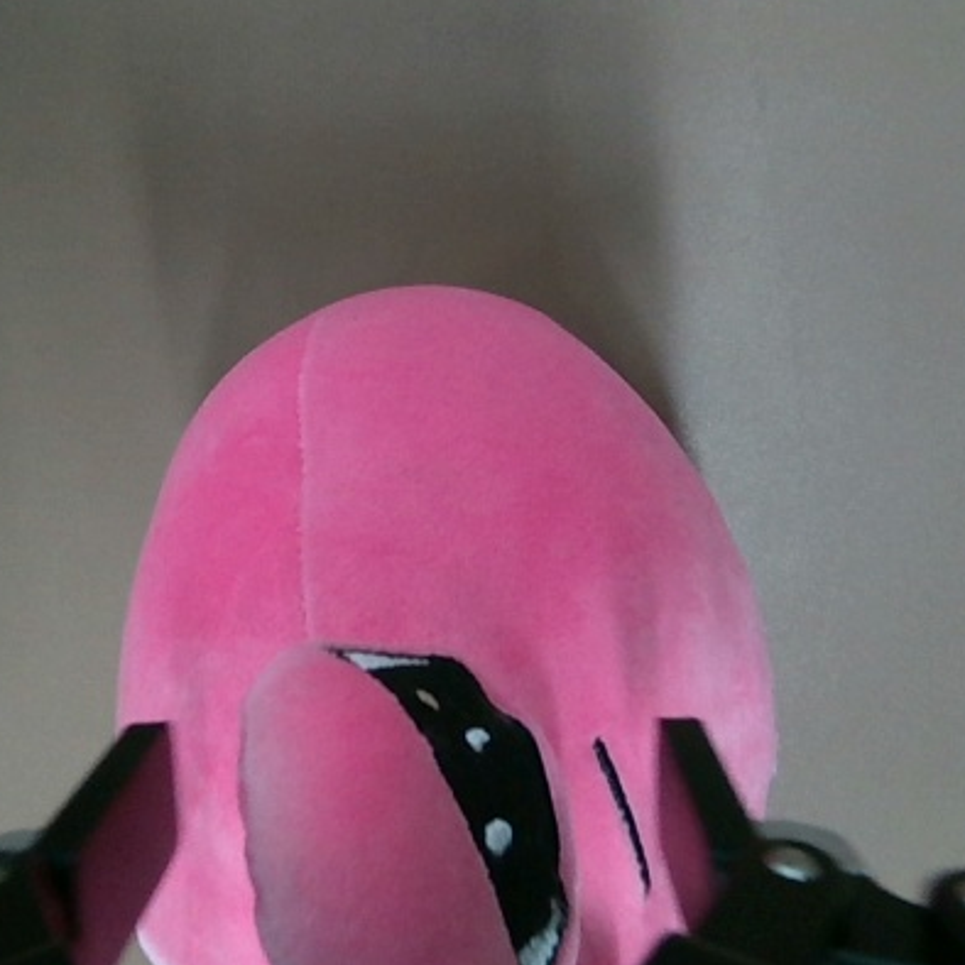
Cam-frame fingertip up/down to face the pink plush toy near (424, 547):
up
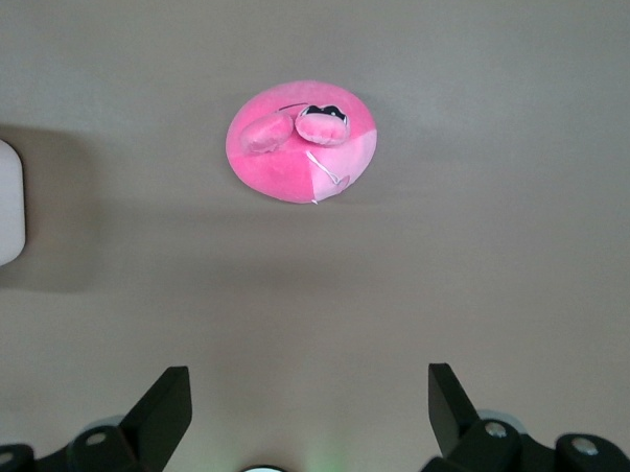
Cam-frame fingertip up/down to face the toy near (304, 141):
up
